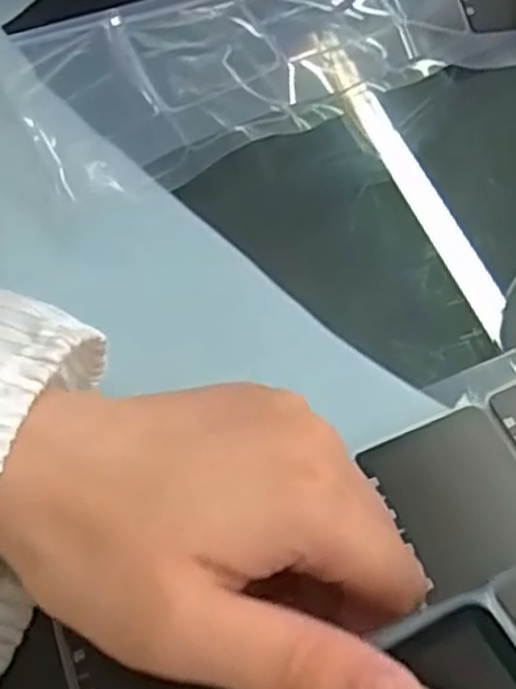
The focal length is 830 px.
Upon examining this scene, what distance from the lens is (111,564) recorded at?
0.206 m

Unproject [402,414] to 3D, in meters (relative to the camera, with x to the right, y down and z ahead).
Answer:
(0.050, 0.023, 0.299)

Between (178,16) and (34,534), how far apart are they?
9.65 inches

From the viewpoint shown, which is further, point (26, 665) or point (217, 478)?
point (26, 665)

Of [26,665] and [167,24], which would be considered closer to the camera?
[26,665]

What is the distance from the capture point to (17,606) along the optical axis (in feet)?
0.860

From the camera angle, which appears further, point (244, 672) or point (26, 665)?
point (26, 665)

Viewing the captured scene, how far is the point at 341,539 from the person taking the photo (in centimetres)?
21.9

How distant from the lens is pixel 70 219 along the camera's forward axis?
1.117ft

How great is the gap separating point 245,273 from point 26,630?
0.481 ft

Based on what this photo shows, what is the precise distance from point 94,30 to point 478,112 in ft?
0.612

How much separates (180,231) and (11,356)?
117 mm

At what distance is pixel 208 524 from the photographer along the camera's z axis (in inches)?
8.20

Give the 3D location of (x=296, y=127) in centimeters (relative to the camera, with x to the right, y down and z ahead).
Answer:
(1.7, -9.5, 35.4)

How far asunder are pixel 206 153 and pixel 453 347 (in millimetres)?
126

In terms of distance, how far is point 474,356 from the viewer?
311mm

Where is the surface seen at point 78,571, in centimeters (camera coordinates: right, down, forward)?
(-4.4, 5.4, 21.0)

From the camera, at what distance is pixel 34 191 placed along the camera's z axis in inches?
13.58

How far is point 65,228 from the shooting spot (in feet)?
1.115

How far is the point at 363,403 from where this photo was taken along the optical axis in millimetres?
302

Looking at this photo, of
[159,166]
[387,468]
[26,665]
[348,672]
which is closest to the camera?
[348,672]

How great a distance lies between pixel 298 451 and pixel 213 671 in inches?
2.22

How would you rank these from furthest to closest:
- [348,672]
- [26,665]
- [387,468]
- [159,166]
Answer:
1. [159,166]
2. [387,468]
3. [26,665]
4. [348,672]
